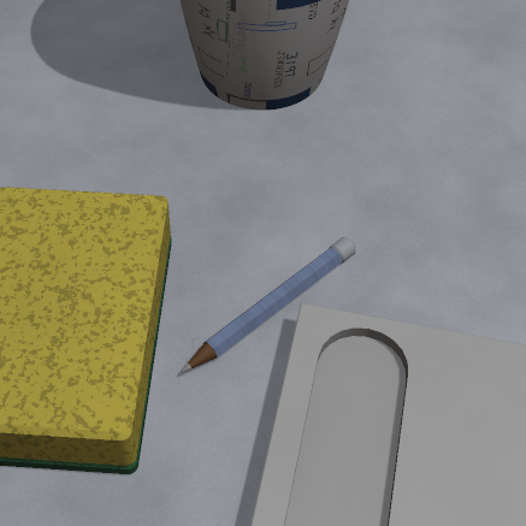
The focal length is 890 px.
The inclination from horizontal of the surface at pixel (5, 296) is 0 deg.
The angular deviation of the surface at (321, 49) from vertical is 10 deg.
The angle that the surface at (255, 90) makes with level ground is 78 deg.
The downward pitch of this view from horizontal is 52 deg.
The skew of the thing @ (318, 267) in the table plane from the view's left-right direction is 43 deg.
